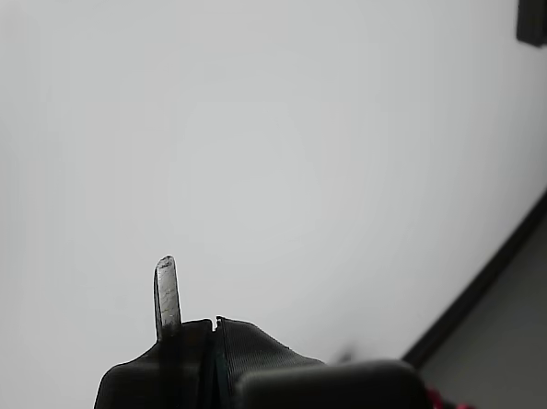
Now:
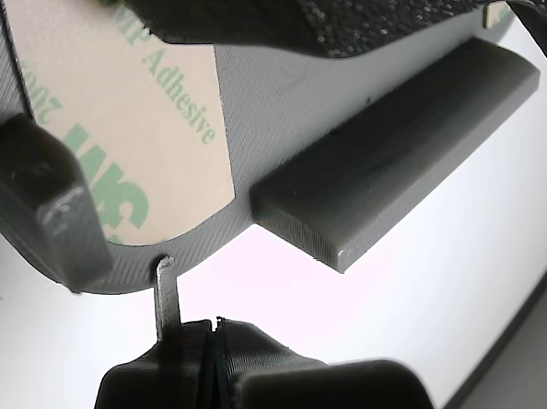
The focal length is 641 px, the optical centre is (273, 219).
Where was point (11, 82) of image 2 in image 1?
out of view
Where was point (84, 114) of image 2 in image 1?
out of view
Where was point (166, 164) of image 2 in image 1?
out of view
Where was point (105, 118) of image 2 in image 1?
out of view
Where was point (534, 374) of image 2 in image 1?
[495, 348]
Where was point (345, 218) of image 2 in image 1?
out of view
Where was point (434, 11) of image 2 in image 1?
out of view
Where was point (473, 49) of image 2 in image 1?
out of view
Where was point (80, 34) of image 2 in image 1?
out of view
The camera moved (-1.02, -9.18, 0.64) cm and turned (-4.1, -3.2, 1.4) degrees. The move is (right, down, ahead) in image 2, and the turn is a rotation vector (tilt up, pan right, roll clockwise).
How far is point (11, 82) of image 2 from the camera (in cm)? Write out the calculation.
Match in image 1: out of view, so can't triangulate
Estimated depth ≈ 7.0 cm
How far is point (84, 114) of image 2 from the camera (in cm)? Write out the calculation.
Match in image 1: out of view, so can't triangulate
Estimated depth ≈ 8.0 cm
